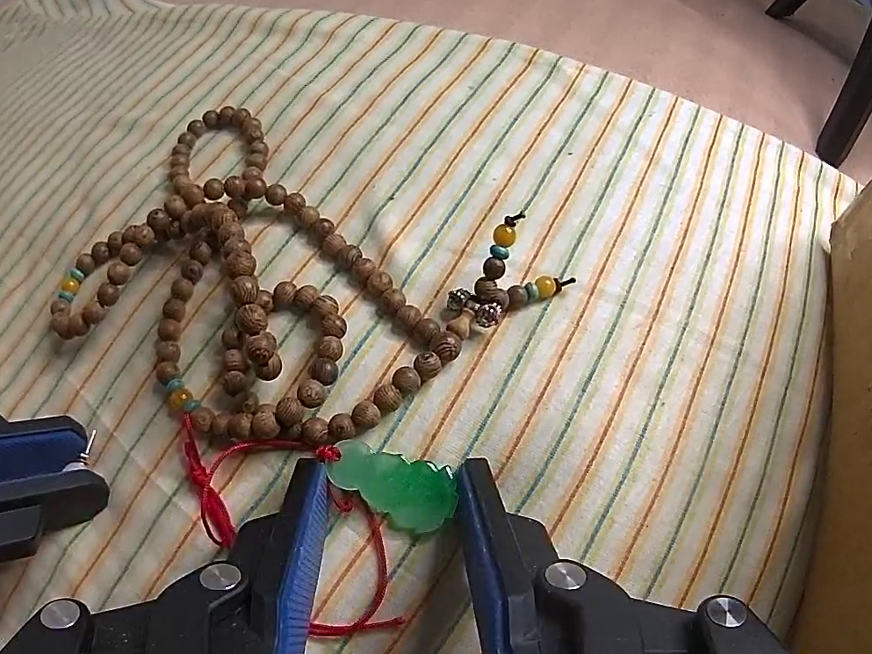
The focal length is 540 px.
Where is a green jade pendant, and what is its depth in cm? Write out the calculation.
Position in the image: (414, 494)
Edge pixels: (382, 513), (402, 456)
Apparent size = sqrt((402 - 382)^2 + (513 - 456)^2) = 60 px
Real size ≈ 1.4 cm
Distance from the camera = focal length * real size / apparent size = 540 * 1.4 / 60 = 12.6 cm
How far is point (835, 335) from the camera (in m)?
0.123
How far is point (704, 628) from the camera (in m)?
0.061
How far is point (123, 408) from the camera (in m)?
0.135
